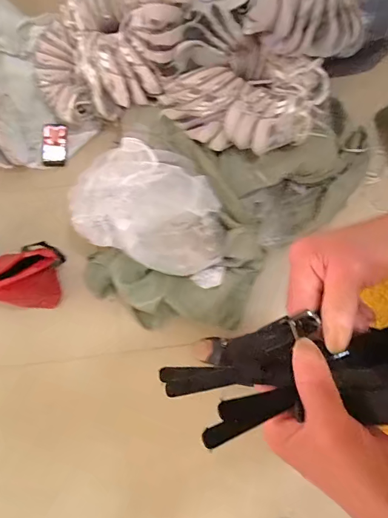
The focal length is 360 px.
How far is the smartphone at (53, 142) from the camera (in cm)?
131.0
